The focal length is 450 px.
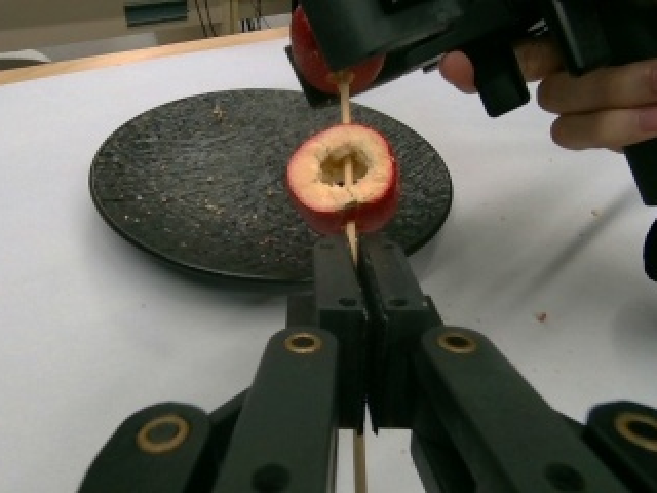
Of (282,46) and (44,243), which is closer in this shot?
(44,243)

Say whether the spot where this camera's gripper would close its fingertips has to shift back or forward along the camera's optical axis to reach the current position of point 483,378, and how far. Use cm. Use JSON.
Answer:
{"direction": "back", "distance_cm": 5.0}

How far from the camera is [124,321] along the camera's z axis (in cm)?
19.3

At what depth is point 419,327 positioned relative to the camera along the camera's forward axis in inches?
3.12

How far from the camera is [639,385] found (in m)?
0.198

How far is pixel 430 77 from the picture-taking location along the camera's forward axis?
0.473 m

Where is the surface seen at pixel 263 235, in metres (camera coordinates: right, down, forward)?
(-0.034, -0.006, 0.232)

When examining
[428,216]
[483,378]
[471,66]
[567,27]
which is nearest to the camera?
[483,378]

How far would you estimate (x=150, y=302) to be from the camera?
0.663 ft

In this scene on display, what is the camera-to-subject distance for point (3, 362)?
171 mm

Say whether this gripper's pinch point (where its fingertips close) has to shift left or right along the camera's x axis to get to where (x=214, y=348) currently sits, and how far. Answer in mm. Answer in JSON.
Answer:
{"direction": "left", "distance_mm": 53}

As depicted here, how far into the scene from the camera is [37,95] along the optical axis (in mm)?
349

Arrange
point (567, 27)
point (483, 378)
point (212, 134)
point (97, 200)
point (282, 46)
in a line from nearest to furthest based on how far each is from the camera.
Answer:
point (483, 378)
point (567, 27)
point (97, 200)
point (212, 134)
point (282, 46)

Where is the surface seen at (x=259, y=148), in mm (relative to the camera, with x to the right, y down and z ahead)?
(-47, -66, 299)

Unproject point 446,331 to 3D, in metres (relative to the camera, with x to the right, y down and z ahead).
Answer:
(0.019, 0.014, 0.074)

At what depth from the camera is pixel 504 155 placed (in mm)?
353

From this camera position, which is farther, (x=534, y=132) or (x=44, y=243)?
(x=534, y=132)

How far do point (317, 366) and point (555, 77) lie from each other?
167 millimetres

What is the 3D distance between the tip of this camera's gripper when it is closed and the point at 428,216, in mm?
142

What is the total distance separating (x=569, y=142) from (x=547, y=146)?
0.689ft

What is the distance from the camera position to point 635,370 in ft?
0.668

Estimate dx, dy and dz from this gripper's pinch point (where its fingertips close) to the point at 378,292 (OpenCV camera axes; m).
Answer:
(0.005, 0.001, -0.029)

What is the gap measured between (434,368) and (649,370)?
0.628 feet

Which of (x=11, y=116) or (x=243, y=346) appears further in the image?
(x=11, y=116)

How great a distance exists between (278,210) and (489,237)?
127 millimetres

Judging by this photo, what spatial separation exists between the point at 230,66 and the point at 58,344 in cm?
33.8

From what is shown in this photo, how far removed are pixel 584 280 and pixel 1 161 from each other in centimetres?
35.9
